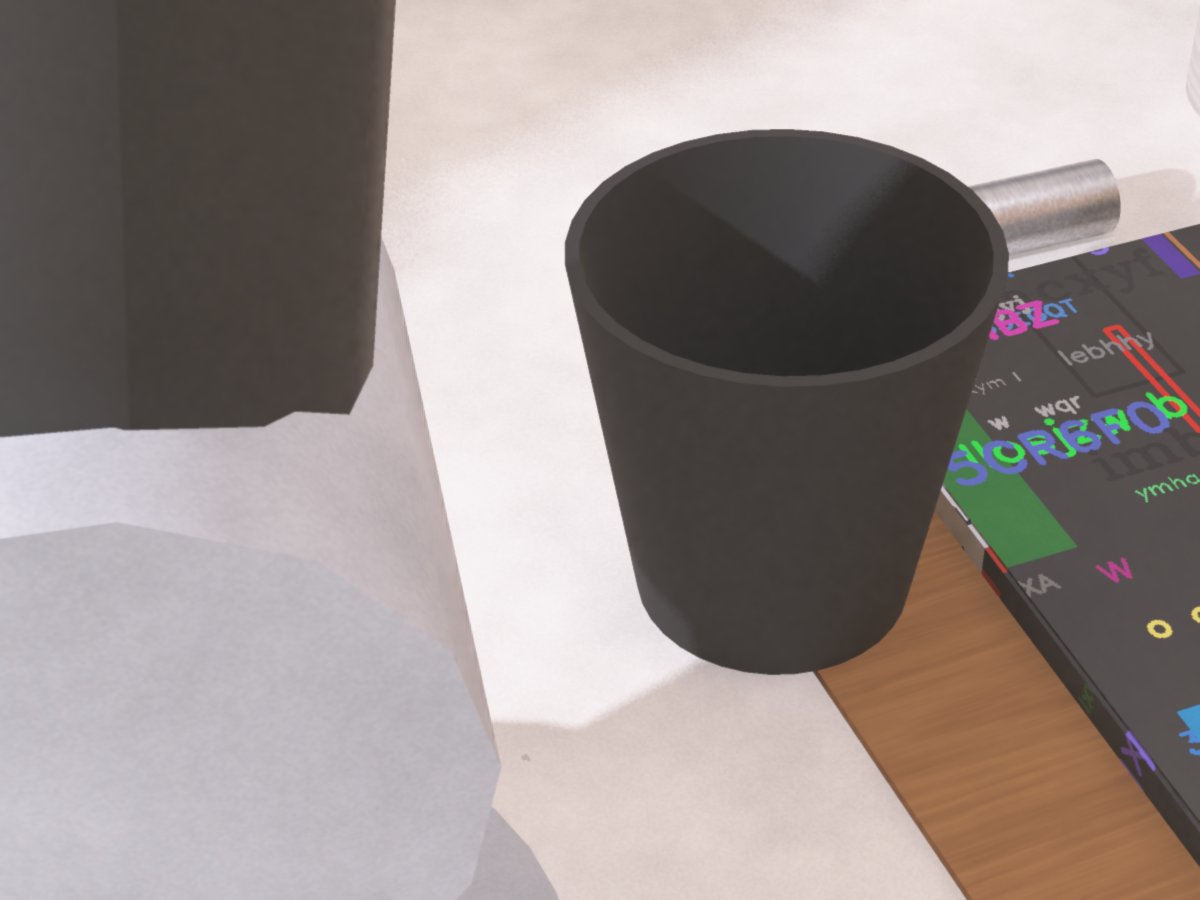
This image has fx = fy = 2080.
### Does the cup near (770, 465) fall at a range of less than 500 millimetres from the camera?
yep

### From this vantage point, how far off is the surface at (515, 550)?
490 millimetres

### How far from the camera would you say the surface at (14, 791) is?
240 millimetres

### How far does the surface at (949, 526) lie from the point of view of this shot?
487 millimetres

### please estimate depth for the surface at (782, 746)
442 millimetres

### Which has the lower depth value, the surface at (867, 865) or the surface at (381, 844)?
the surface at (381, 844)

